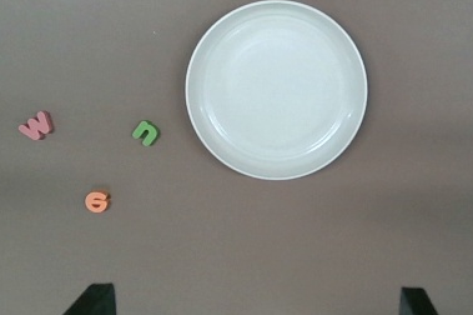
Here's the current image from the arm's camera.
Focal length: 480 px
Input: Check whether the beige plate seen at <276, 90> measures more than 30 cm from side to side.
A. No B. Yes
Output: A. No
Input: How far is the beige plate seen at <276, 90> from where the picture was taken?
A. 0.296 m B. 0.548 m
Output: B. 0.548 m
